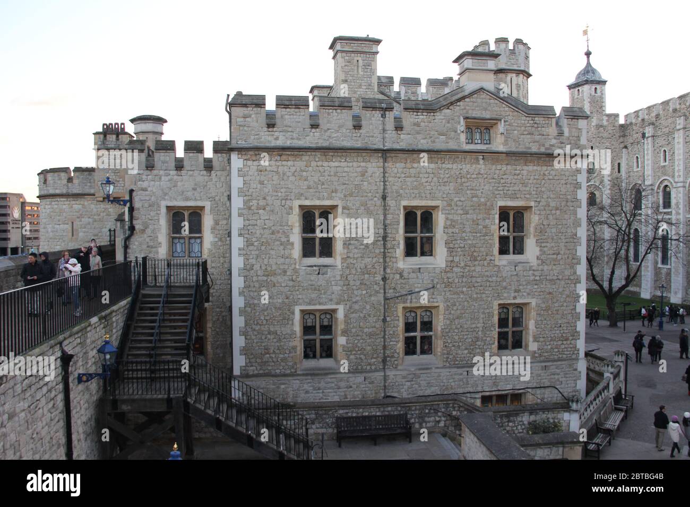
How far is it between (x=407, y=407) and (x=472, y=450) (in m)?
3.02

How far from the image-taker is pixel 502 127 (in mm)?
15453

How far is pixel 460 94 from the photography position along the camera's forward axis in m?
15.2

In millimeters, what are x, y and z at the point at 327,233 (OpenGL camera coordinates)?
(-488, 561, -14961)

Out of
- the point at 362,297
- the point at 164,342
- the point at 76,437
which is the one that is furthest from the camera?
the point at 362,297

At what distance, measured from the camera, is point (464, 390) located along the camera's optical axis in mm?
15508

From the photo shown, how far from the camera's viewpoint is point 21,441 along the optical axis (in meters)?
7.49

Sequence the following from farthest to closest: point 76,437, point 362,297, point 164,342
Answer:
point 362,297 > point 164,342 > point 76,437

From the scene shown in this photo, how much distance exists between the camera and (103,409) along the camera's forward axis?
10.8 meters

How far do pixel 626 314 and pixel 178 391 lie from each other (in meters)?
32.3

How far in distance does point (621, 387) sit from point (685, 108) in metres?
29.1

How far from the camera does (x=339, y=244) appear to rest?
584 inches

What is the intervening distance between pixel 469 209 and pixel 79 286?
1012 centimetres

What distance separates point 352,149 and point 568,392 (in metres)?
9.56

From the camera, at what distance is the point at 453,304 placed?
15.4m

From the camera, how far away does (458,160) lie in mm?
15289

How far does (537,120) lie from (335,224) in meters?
6.61

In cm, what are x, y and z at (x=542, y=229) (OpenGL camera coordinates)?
(575, 70, -1586)

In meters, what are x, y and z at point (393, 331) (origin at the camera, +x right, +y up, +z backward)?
(1.34, -2.16, -15.16)

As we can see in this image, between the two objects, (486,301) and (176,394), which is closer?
(176,394)

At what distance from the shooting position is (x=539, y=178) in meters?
15.8
